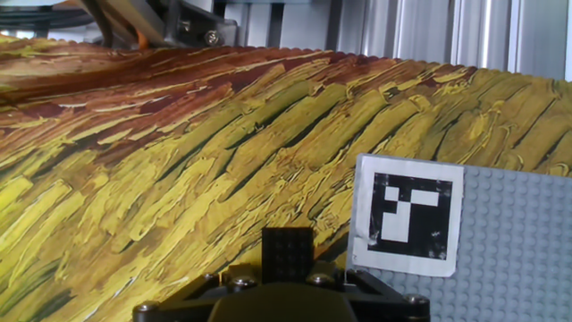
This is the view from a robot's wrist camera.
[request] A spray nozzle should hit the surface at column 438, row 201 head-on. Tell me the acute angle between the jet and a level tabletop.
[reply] 88 deg
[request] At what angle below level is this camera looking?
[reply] 86 deg
